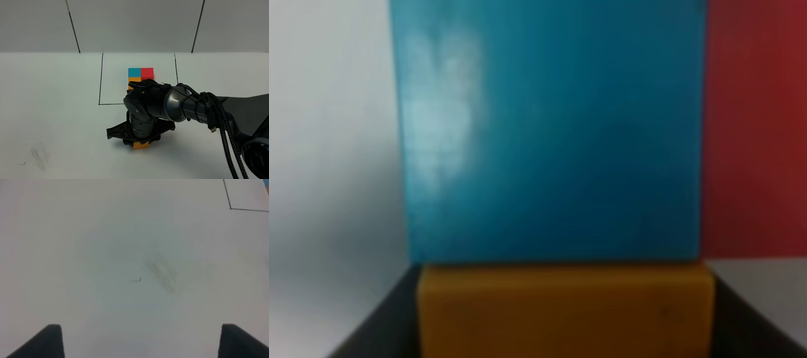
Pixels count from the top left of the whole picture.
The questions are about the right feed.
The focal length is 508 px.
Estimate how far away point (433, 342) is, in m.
0.086
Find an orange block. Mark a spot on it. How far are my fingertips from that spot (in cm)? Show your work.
Where the fingertips would meet: at (547, 282), depth ≈ 11.6 cm
Orange block: at (562, 316), depth ≈ 8.6 cm
Ahead = object depth - fingertip depth = 8.6 - 11.6 = -3.0 cm
Right of the fingertips ≈ 0.1 cm
Down from the fingertips ≈ -0.4 cm
Straight-line distance = √(ahead² + right² + down²) = √((-3.0)² + 0.1² + (-0.4)²) = 3.0 cm
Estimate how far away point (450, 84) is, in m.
0.081
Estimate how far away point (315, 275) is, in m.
0.135
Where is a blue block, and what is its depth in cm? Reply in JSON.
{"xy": [546, 113], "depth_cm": 8.2}
